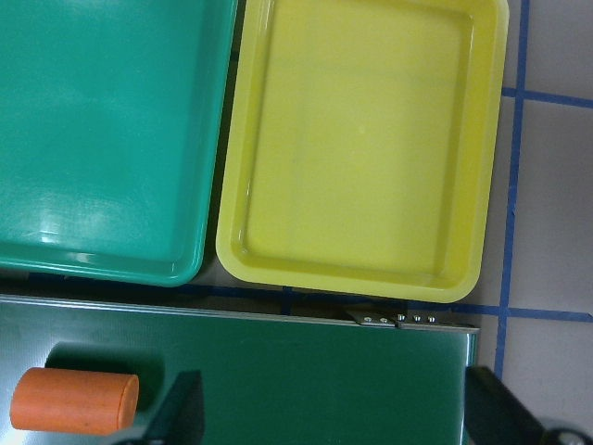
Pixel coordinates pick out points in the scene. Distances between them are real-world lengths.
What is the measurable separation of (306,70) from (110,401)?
0.350 m

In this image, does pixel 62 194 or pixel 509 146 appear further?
pixel 509 146

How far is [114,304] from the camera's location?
1.189ft

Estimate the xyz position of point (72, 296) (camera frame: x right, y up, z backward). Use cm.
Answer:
(-20.6, -6.7, -39.2)

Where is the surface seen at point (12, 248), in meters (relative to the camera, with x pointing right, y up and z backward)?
(-0.267, -0.025, -0.400)

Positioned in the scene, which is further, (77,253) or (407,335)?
(77,253)

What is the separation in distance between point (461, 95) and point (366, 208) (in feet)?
0.520

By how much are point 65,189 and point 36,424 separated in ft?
0.675

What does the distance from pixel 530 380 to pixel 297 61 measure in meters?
0.422

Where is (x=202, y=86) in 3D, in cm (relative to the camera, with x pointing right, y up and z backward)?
(-9.5, 13.4, -42.6)

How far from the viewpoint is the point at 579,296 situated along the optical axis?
0.475 meters

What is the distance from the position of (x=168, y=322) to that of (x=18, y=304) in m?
0.121

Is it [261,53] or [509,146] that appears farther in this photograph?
[509,146]

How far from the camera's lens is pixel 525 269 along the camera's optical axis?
468mm

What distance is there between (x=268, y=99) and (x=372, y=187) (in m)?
0.139

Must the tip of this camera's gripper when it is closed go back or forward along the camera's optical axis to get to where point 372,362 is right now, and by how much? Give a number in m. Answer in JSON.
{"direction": "forward", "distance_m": 0.220}

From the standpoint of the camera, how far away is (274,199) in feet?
1.430

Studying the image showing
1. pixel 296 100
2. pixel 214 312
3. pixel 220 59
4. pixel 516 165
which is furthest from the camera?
pixel 516 165

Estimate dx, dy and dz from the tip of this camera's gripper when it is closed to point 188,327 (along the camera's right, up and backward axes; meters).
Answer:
(-0.105, -0.031, -0.204)

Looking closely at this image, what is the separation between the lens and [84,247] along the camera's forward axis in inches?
16.31

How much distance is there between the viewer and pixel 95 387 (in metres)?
0.343

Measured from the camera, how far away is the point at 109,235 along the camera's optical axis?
417mm

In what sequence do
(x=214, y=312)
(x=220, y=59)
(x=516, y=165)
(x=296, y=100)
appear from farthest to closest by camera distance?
(x=516, y=165), (x=296, y=100), (x=220, y=59), (x=214, y=312)

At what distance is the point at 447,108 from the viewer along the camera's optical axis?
0.457 meters

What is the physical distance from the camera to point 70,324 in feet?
1.171

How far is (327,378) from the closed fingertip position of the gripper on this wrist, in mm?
230

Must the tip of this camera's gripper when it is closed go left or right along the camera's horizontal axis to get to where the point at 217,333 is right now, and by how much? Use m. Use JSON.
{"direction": "left", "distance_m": 0.081}
